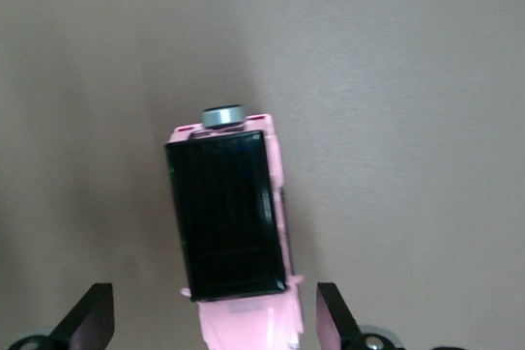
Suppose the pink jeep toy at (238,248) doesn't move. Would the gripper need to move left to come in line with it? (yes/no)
no
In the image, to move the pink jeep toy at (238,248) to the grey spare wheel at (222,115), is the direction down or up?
up
